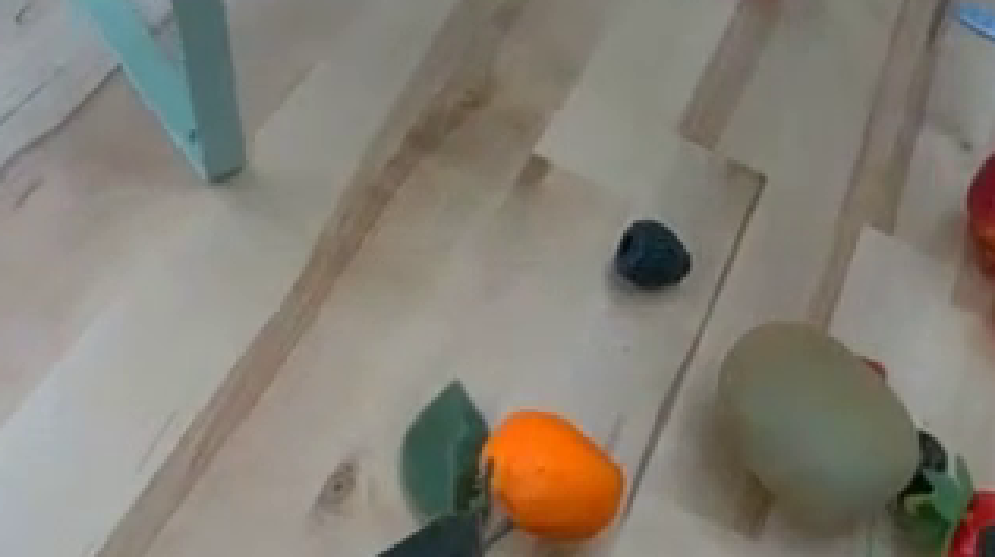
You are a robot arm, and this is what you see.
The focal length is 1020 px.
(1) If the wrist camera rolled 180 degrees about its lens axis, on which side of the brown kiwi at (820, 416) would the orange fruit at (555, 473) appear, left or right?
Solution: right
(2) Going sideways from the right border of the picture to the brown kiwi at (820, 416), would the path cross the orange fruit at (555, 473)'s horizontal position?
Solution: no
